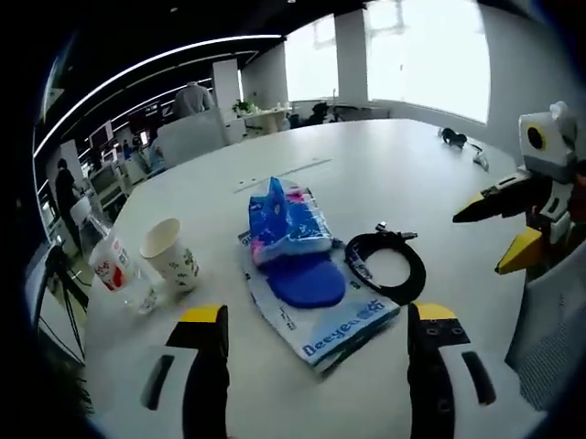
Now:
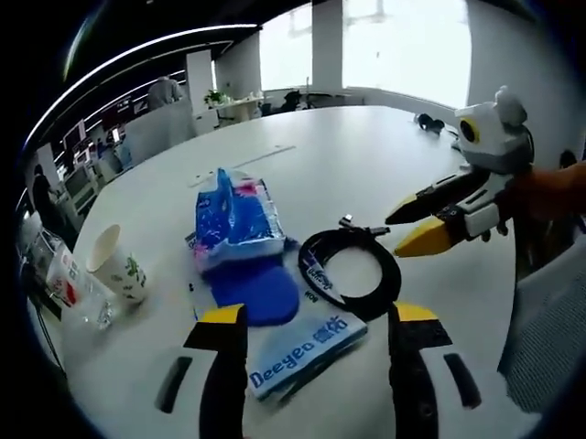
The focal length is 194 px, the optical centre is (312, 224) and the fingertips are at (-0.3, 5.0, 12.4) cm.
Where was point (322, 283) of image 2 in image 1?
[364, 274]
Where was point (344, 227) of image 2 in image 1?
[380, 231]
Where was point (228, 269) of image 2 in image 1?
[284, 261]
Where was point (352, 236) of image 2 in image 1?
[386, 239]
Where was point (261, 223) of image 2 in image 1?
[311, 225]
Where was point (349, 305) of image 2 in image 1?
[385, 292]
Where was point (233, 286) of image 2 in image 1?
[288, 276]
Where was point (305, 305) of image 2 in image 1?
[350, 291]
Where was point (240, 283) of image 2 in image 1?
[293, 274]
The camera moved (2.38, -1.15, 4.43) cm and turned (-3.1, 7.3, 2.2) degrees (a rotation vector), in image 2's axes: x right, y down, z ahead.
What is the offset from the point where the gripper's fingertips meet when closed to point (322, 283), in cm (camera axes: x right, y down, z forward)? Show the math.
Match in image 1: (364, 274)
Lens distortion: small
Corrected for the turn = (364, 274) rotated by (3.1, -7.3, -2.2) degrees = (339, 260)
Disparity in y = 260 − 283 = -23 px
Pixels from centre = 260 − 224 = 36 px
Depth = (focal length × move down − pixels from centre × move ahead) ÷ disparity = (194 × (-1.15) − 36 × 4.43) ÷ (-23) = (-223.1 − 159.48) ÷ (-23) = -382.58 ÷ (-23) = 16.6 cm
Right of the camera ≈ 0.9 cm
Down from the camera ≈ 5.2 cm
From the fingertips = (right, down, depth) − fingertips = (0.9, 5.2, 16.6) − (-0.3, 5.0, 12.4) = (1.2, 0.2, 4.2) cm
Between the fingers? no
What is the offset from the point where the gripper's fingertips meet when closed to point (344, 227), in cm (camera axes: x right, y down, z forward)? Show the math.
Match in image 1: (380, 231)
Lens distortion: small
Corrected for the turn = (380, 231) rotated by (3.1, -7.3, -2.2) degrees = (353, 218)
Disparity in x = 353 − 344 = 9 px, too small to triangulate
Depth ≈ 23.6 cm
Right of the camera = (x − centre x) × depth ÷ focal length = (344 − 312) × 23.6 ÷ 194 = 3.9 cm
Down from the camera = (y − centre y) × depth ÷ focal length = (227 − 224) × 23.6 ÷ 194 = 0.4 cm
From the fingertips = (right, down, depth) − fingertips = (3.9, 0.4, 23.6) − (-0.3, 5.0, 12.4) = (4.2, -4.6, 11.2) cm
Between the fingers? no
